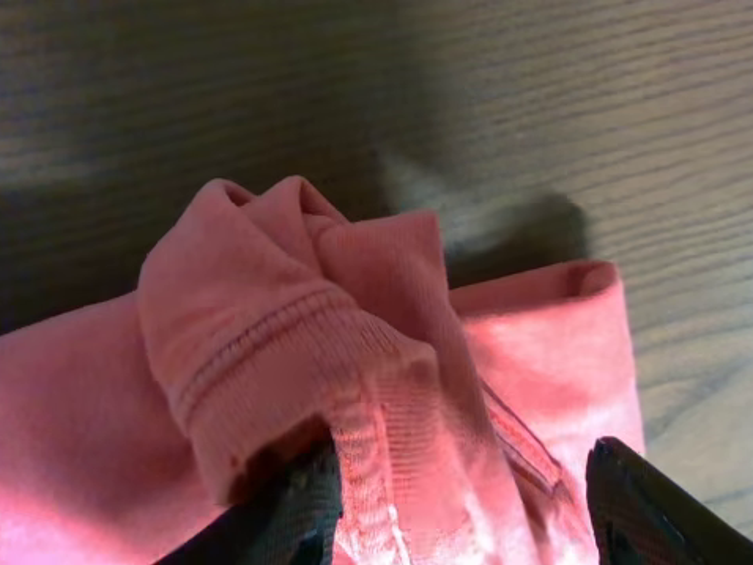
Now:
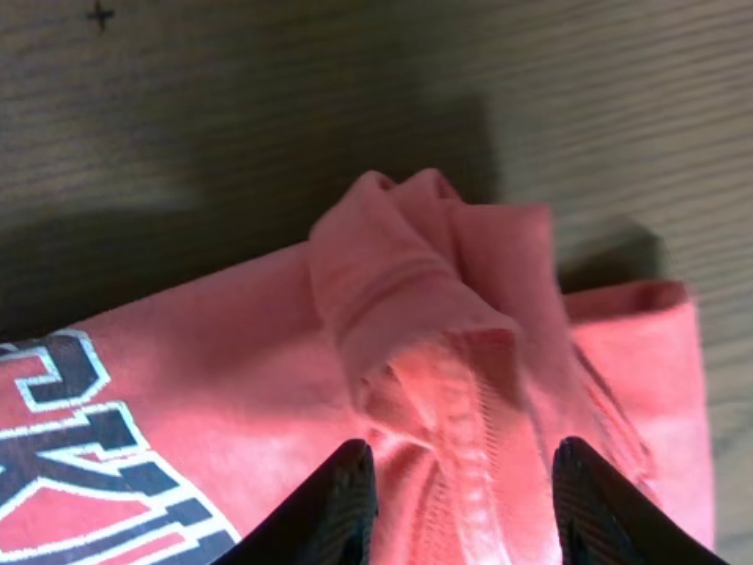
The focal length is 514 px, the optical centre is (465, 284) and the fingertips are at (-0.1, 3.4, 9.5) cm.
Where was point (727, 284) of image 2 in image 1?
[664, 265]
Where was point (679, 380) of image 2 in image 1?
[611, 366]
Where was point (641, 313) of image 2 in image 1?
[570, 300]
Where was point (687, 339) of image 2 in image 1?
[618, 323]
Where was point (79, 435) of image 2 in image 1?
out of view
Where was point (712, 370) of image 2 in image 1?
[646, 353]
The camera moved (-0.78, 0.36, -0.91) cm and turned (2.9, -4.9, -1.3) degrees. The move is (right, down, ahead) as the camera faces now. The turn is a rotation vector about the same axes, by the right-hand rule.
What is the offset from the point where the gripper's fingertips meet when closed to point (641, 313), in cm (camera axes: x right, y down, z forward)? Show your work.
In image 1: (570, 300)
Lens distortion: small, but the shift is too small to rely on once the turn is undone
Estimated depth ≈ 14.6 cm
Right of the camera = (x - centre x) · depth / focal length = (641 - 465) · 14.6 / 514 = 5.0 cm
Down from the camera = (y - centre y) · depth / focal length = (313 - 284) · 14.6 / 514 = 0.8 cm
From the fingertips = (right, down, depth) - fingertips = (5.0, 0.8, 14.6) - (-0.1, 3.4, 9.5) = (5.1, -2.6, 5.1) cm
Would the fingertips close on that exact spot? no
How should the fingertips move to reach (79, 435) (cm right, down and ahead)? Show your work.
In image 1: out of view, so can't triangulate
Estimated depth ≈ 12.6 cm
Right of the camera ≈ -9.6 cm
Down from the camera ≈ 3.8 cm
From the fingertips = (right, down, depth) - fingertips = (-9.6, 3.8, 12.6) - (-0.1, 3.4, 9.5) = (-9.5, 0.4, 3.1) cm
Would the fingertips close on that exact spot? no
